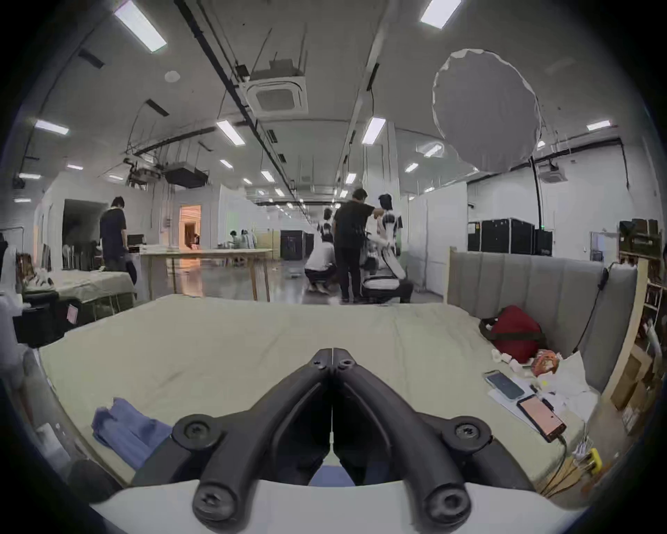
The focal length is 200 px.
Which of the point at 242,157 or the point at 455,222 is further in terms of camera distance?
the point at 242,157

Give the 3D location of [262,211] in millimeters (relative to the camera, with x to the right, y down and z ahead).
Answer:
(-2950, -2305, 7587)

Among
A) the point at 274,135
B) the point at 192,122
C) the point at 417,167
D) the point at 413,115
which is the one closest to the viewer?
the point at 192,122

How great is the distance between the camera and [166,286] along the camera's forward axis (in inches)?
90.26

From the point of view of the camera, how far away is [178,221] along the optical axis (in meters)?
6.00

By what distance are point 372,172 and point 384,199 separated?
383.1cm

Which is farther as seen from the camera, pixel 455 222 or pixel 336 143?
pixel 336 143

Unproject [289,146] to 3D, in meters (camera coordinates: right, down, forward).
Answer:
(-1.733, -4.719, 6.708)

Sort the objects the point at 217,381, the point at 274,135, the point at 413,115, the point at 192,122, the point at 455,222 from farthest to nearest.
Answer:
the point at 274,135 > the point at 413,115 > the point at 192,122 > the point at 455,222 > the point at 217,381

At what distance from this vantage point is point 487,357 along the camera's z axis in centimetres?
49.4

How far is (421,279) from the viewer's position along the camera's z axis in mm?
3471

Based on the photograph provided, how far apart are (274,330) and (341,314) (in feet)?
1.22

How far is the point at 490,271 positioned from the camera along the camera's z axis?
75.9 centimetres

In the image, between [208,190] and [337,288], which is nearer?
[337,288]

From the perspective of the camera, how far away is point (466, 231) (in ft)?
7.50

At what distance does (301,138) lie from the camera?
6.25 m

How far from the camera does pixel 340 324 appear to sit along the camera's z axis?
0.87 m

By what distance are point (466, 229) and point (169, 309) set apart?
3.20m

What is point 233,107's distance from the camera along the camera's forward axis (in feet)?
10.80

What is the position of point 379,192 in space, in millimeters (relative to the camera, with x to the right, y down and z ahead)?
(1455, -2366, 5829)

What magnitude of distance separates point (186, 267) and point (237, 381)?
23.782ft

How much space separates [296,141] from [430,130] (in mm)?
4928

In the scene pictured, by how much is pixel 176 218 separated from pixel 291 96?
21.773 ft
